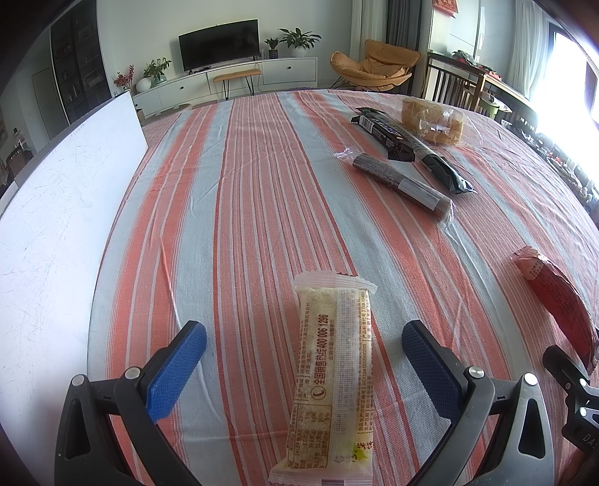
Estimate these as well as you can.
From the camera, how far is the spot at [254, 211] in millimetres? Reply in plain English.
Answer:
The camera is separated from the spot at [254, 211] by 162 mm.
Using depth, how far is the spot at [477, 261] from the spot at [181, 206] in millimetres? Reply in plain English.
Answer:
The straight-line distance between the spot at [477, 261] and the spot at [181, 206] is 236 mm.
Work out how much farther the spot at [181, 206] lies from the camera than the spot at [254, 415] does. [millimetres] Reply in plain English.
Answer:
Behind the spot at [254, 415], at a greater camera distance, sits the spot at [181, 206], by 84 mm.
Estimate depth: the spot at [219, 231]. [millimetres] Reply in plain English.
Answer:
Seen from the camera, the spot at [219, 231] lies at a depth of 151 mm.
Tell me the distance from the viewpoint to the spot at [477, 261]. [millimetres] Reply in plain English.
Answer:
The spot at [477, 261] sits 133 mm from the camera.
The spot at [297, 424] is how far from the camera in millimetres? Reply in plain English.
Answer:
The z-distance from the camera to the spot at [297, 424] is 70 mm.
